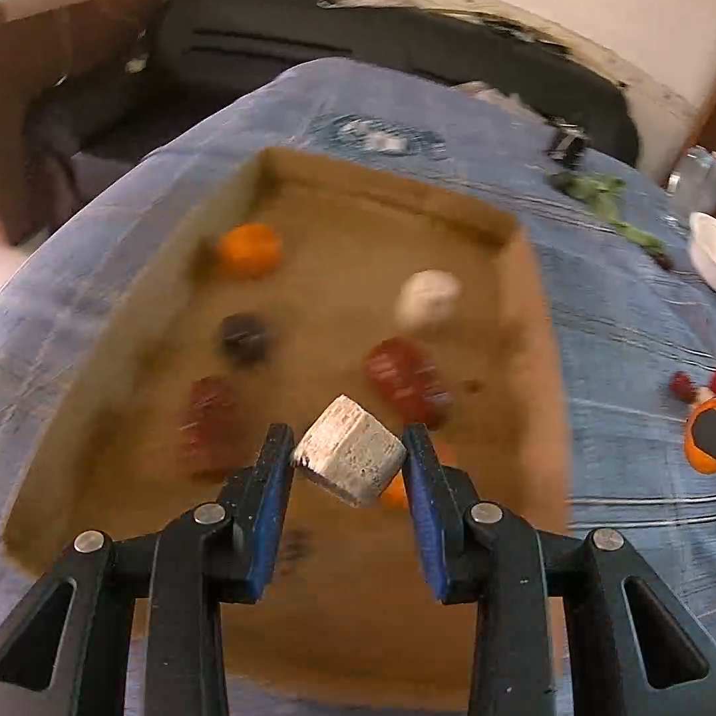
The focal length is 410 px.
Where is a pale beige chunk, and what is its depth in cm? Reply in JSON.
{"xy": [351, 458], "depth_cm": 9.9}
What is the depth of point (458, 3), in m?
1.10
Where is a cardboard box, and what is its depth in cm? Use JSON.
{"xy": [540, 347], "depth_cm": 21.0}
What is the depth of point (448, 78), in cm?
112.4
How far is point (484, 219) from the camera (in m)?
0.29
